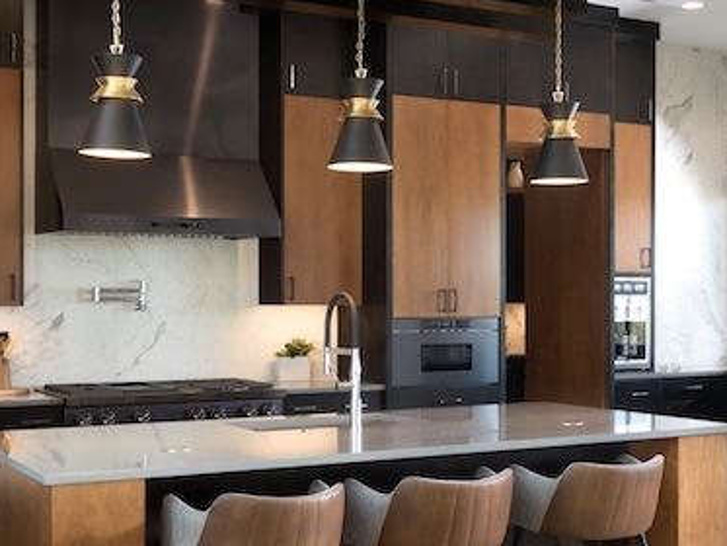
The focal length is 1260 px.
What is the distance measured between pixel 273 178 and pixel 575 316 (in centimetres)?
218

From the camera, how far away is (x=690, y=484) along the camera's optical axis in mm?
4592

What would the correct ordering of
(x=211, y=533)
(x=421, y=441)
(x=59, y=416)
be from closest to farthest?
(x=211, y=533), (x=421, y=441), (x=59, y=416)

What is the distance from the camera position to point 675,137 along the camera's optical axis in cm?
841

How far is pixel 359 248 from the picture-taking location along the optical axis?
6773 millimetres

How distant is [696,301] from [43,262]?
4.43 m

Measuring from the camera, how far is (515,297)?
8062mm

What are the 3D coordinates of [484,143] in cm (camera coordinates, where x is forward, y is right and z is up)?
(691, 67, 72)

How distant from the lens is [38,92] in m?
6.21

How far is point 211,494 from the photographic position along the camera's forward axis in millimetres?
3955

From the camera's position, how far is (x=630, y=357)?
7.81 metres

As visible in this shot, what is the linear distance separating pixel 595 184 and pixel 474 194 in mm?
986

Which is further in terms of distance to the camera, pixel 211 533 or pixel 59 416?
pixel 59 416

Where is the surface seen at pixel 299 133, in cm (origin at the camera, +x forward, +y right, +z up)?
(654, -33, 73)

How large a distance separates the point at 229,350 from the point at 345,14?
88.3 inches

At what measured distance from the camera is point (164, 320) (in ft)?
21.8

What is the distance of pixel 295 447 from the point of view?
3.92 m

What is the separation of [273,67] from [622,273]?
256 cm

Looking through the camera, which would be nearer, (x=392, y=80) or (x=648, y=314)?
(x=392, y=80)

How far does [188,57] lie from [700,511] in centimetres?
337

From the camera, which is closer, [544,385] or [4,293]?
[4,293]

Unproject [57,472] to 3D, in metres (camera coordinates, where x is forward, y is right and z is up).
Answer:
(3.45, -0.82, -0.53)

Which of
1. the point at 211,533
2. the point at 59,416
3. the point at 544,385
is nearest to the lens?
the point at 211,533
